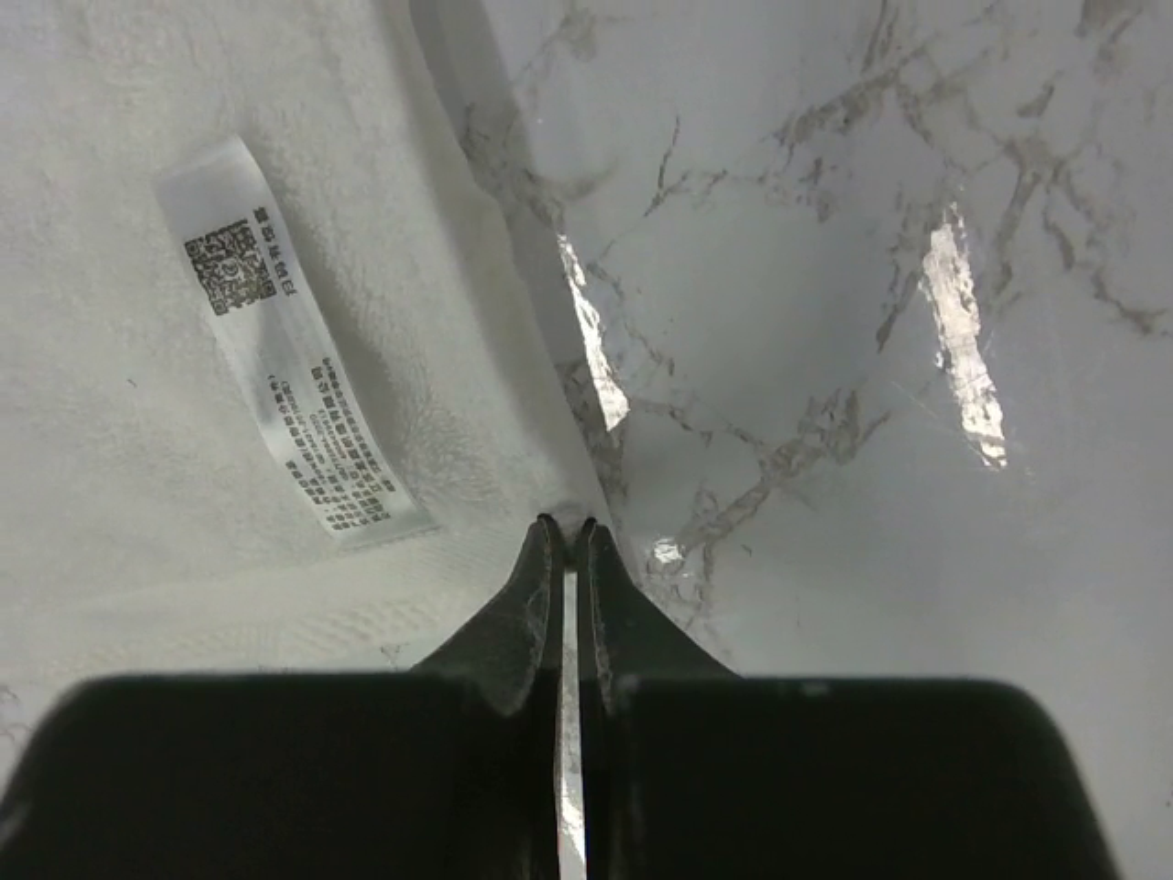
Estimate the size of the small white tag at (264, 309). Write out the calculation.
Physical span: about 8.9 cm
Opposite edges: (192, 160), (376, 539)
Apparent span = sqrt((376 - 192)^2 + (539 - 160)^2) = 421 px
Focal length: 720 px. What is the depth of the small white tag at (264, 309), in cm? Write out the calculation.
Distance from the camera = focal length * physical span / apparent span = 720 * 8.9 / 421 = 15.2 cm
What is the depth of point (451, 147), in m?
0.134
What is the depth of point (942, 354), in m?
0.122
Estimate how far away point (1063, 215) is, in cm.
10.9
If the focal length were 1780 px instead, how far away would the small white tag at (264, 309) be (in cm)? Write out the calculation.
Distance from the camera = focal length * physical span / apparent span = 1780 * 8.9 / 421 = 37.6 cm
